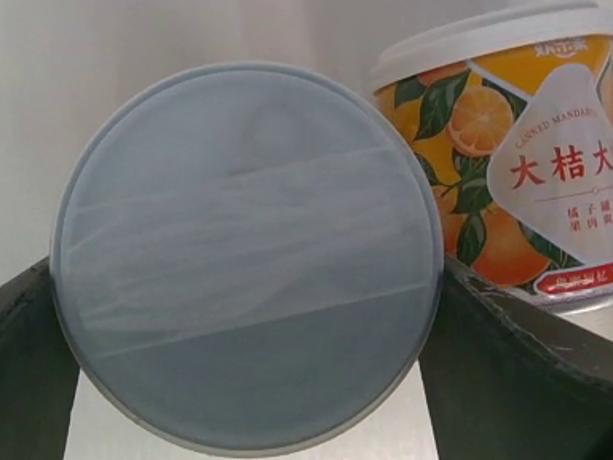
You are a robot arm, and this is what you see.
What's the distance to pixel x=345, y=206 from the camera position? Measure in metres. 0.121 metres.
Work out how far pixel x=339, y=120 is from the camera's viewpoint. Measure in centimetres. 12.2 centimetres.
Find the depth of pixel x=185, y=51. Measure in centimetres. 20.3 centimetres.
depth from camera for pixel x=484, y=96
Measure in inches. 6.0 inches.
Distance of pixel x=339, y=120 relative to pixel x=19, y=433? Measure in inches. 3.1 inches.
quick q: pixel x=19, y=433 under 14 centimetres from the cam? Yes.
